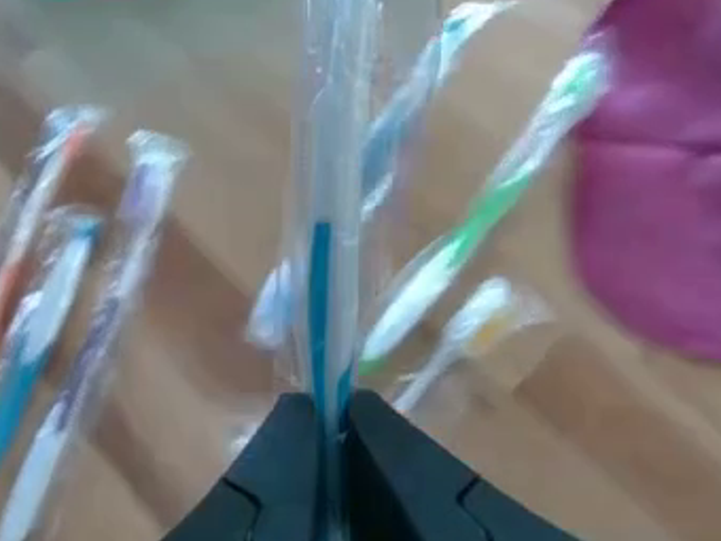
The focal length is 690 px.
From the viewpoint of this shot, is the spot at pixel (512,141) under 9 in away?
no

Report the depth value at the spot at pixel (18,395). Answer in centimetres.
around 26.1 cm

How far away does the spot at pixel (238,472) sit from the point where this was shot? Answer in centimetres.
around 7.4 cm

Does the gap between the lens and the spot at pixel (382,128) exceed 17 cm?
yes

